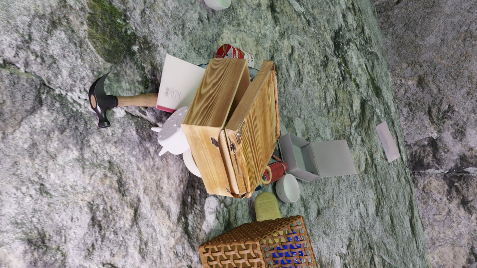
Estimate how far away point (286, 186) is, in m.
1.236
